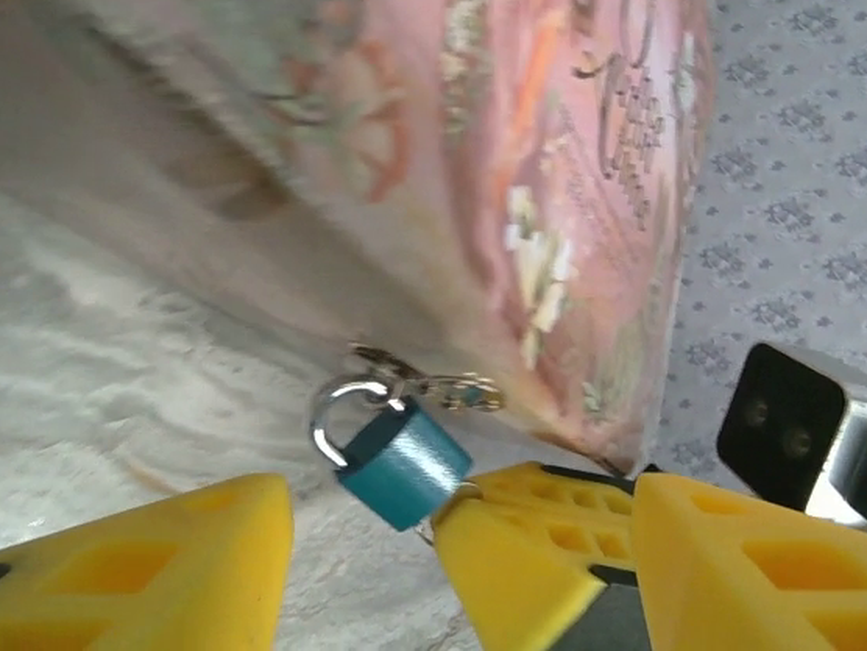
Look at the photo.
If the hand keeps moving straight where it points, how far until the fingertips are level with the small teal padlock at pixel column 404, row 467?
approx. 35 mm
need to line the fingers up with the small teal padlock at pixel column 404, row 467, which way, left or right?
left
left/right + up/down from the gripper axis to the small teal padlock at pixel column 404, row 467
12 mm left, 25 mm down
